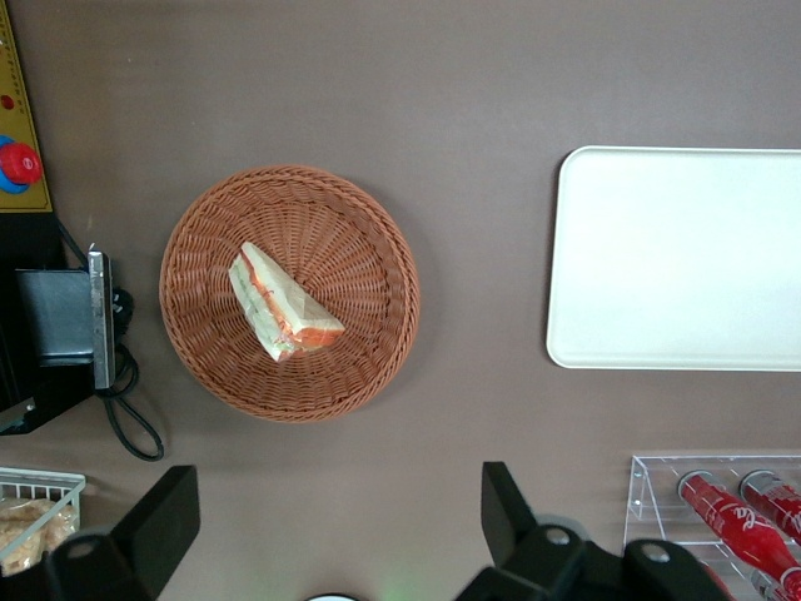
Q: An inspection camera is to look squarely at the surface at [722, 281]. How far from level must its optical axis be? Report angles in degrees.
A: 90
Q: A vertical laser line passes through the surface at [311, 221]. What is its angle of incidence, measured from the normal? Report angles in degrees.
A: 2
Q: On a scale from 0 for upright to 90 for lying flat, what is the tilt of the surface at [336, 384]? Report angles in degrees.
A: 40
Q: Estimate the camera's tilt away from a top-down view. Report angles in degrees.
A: 12
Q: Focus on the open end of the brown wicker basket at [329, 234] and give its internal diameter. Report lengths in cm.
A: 27
